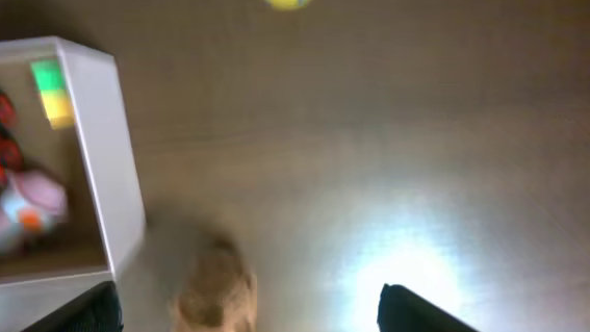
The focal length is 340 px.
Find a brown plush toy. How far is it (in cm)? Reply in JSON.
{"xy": [213, 306], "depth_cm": 30.4}
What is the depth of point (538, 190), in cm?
38.4
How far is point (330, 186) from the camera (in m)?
0.375
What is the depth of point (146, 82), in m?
0.345
